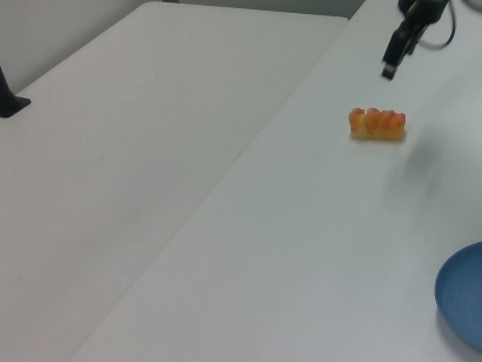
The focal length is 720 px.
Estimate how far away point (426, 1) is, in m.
1.117
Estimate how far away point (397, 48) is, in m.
1.151
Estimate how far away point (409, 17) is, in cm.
114.5
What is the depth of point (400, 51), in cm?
115.2
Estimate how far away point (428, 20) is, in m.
1.145
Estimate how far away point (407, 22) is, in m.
1.153
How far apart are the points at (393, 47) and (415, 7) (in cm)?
7.2
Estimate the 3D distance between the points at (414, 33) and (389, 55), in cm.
5.5
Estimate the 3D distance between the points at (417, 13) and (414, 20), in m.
0.014
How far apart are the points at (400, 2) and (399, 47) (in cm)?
7.3
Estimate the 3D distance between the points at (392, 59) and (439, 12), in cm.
10.5
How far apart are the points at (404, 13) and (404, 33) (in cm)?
3.2
